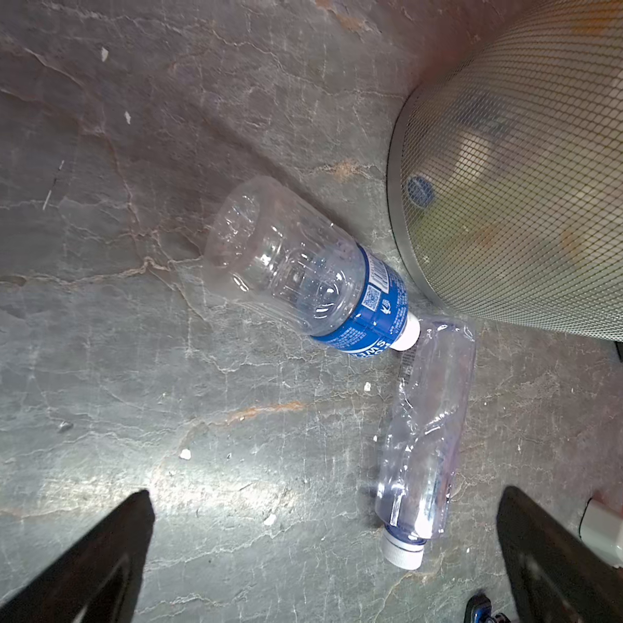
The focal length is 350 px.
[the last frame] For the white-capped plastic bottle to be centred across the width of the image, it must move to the left.
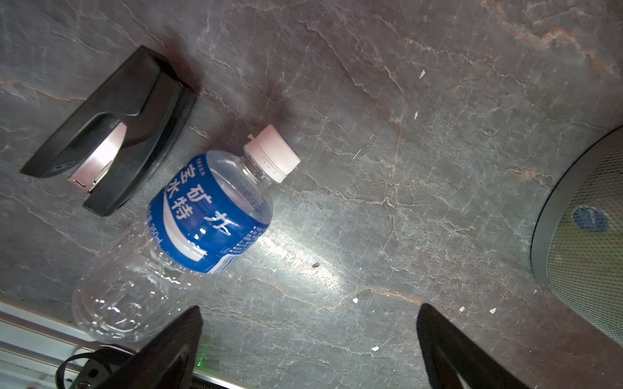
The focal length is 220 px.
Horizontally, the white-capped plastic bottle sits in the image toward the left.
